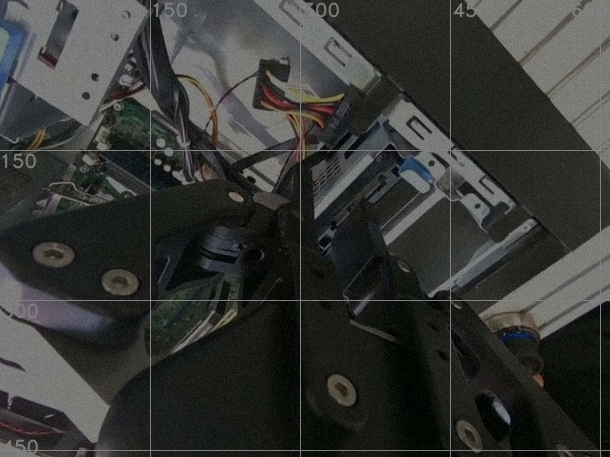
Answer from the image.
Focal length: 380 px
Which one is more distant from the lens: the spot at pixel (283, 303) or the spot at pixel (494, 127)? The spot at pixel (494, 127)
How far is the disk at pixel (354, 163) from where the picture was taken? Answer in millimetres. 201 mm
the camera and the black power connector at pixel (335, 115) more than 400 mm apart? No
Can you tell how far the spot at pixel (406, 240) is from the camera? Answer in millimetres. 304 mm
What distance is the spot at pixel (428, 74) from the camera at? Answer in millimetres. 147 mm
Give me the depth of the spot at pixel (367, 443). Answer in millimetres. 63 mm
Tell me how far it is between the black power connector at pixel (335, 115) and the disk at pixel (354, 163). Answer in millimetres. 56 mm
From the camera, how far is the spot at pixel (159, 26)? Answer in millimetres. 183 mm
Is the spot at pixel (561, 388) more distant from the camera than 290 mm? Yes
